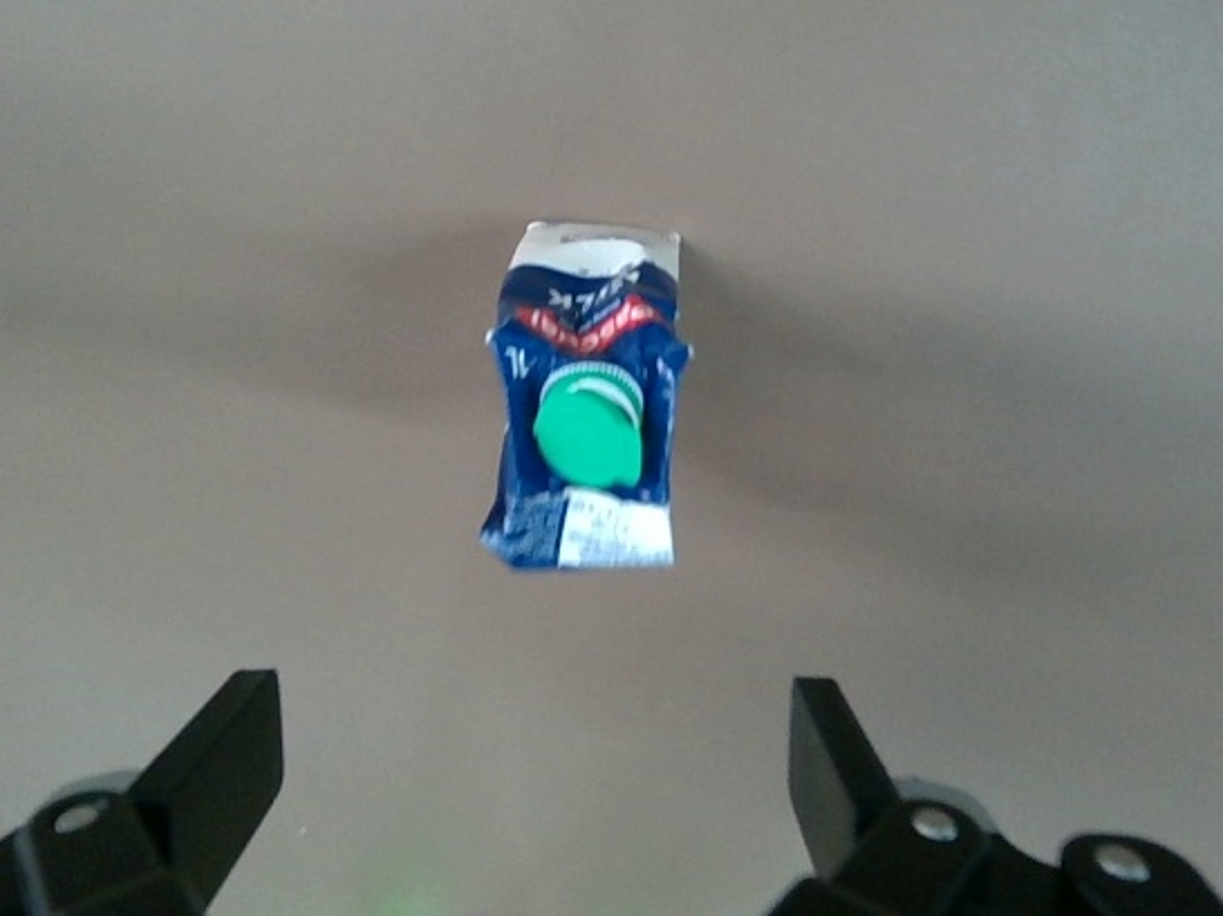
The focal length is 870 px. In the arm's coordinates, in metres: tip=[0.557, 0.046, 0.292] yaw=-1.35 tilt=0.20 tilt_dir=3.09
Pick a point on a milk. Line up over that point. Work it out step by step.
Milk: at (590, 428)
Spot straight below the gripper: (578, 486)
Gap right in the picture ≈ 0.003 m
Gap up in the picture ≈ 0.019 m
Picture right, in the arm's axes = (cos(yaw), sin(yaw)) = (cos(-1.35), sin(-1.35)) = (0.219, -0.976)
Picture up, in the arm's axes = (-sin(yaw), cos(yaw)) = (0.976, 0.219)
Move = gap right * picture right + gap up * picture up = 0.003 * (0.219, -0.976) + 0.019 * (0.976, 0.219) = (0.019, 0.001) m
New position = tip + move = (0.557, 0.046) + (0.019, 0.001) = (0.576, 0.047) m
Distance to move = sqrt(0.019^2 + 0.001^2) = 0.019 m
Lined up before the move (within 0.02 m)? 0.019 < 0.02, so yes
